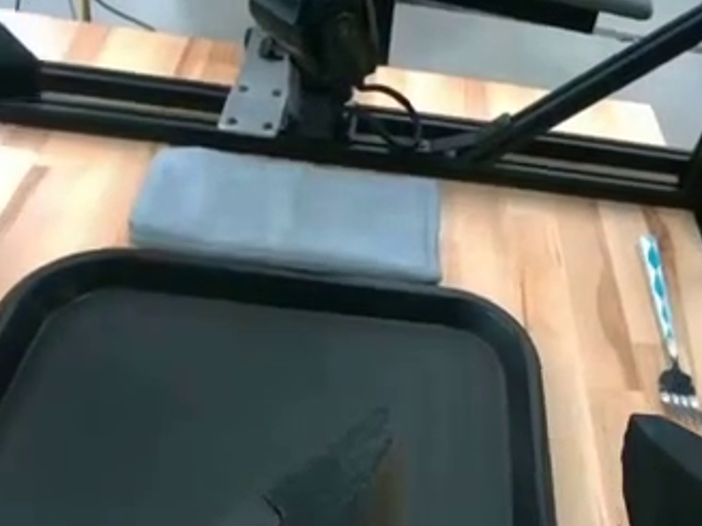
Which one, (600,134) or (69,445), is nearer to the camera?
(69,445)

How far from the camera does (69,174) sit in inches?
23.59

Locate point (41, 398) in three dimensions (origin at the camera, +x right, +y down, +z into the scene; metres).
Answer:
(-0.187, 0.084, 0.449)

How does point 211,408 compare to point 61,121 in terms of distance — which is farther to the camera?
point 61,121

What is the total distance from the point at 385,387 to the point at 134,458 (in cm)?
16.0

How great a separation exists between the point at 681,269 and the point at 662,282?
0.036 metres

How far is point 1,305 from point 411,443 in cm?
27.3

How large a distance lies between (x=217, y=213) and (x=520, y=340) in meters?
0.248

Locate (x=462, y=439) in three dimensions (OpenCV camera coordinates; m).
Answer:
(0.074, 0.116, 0.444)

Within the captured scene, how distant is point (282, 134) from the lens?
62.5cm

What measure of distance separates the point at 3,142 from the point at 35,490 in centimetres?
32.7

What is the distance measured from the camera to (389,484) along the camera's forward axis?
89mm

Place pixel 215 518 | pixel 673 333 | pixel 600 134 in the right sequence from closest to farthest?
pixel 215 518, pixel 673 333, pixel 600 134

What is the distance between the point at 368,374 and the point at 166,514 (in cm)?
15.3

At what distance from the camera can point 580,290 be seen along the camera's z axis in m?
0.551

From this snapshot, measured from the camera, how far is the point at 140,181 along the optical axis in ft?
1.970

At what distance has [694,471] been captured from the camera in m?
0.075

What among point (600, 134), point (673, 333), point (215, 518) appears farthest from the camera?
point (600, 134)

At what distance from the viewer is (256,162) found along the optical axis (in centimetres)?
61.1

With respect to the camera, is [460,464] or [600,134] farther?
[600,134]

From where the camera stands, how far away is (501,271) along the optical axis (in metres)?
0.560

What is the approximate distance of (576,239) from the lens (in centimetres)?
59.6

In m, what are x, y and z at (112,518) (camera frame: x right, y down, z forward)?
(-0.131, 0.142, 0.396)
